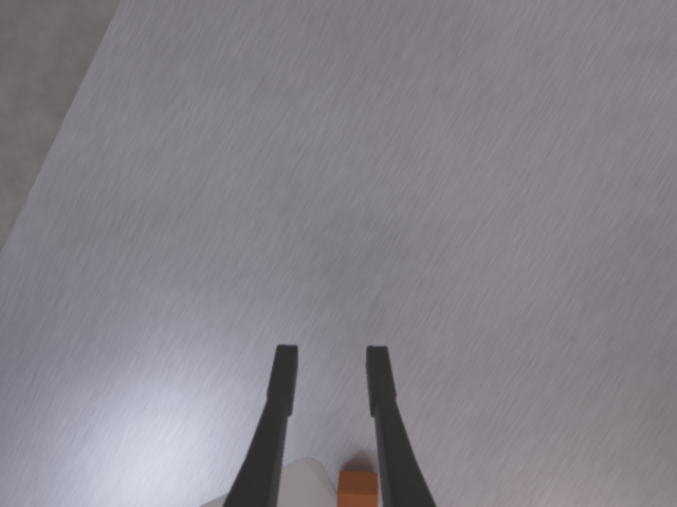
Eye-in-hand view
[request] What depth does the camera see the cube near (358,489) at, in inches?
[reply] That's 11.5 in.
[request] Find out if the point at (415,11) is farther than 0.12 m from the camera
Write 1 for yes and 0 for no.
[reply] 1
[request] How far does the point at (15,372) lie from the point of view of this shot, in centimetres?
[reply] It's 32.0 cm away.
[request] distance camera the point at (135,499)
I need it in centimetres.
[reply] Maybe 32.3 cm.
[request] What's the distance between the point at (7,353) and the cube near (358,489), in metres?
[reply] That's roughly 0.239 m.
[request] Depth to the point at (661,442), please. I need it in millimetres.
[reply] 301 mm, roughly.
